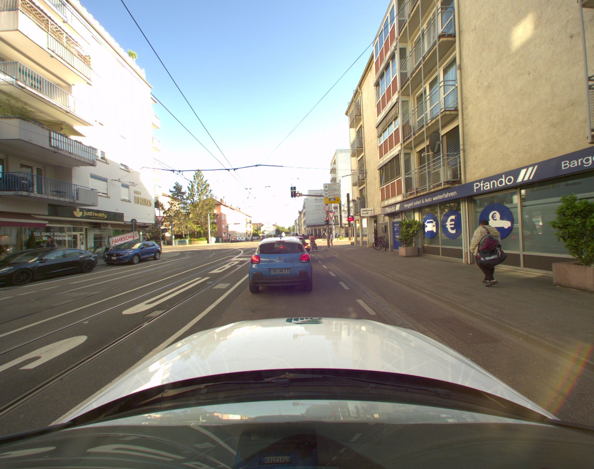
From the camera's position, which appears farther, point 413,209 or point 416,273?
point 413,209

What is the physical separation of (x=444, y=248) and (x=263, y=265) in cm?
829

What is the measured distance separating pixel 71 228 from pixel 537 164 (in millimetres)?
27829

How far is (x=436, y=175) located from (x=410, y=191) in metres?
2.23

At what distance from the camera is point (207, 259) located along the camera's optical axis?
1563 centimetres

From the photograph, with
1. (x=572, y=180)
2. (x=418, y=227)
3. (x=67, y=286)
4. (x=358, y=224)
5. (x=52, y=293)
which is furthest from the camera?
(x=358, y=224)

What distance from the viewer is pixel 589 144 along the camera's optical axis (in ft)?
14.9

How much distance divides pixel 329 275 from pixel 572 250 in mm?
5986

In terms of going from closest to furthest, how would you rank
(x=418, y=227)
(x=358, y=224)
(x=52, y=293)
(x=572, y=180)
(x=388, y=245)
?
1. (x=572, y=180)
2. (x=52, y=293)
3. (x=418, y=227)
4. (x=388, y=245)
5. (x=358, y=224)

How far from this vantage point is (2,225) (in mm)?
10827

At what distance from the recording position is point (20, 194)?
1120cm

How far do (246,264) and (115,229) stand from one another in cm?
1692

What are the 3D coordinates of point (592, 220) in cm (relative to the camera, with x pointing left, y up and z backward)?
(-588, 25, -449)

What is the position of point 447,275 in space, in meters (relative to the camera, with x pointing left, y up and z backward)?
(-4.31, -1.24, -6.56)

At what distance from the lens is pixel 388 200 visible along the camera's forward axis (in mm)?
13430

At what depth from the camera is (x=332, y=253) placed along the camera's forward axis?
1714cm

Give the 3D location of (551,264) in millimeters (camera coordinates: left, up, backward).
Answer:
(-5495, -680, -4886)

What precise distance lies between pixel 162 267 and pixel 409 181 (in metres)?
13.9

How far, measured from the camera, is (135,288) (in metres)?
7.05

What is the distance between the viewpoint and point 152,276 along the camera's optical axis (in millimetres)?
9194

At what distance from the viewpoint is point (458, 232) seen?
8856 mm

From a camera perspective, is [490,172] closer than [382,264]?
Yes

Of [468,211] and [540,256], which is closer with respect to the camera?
[540,256]
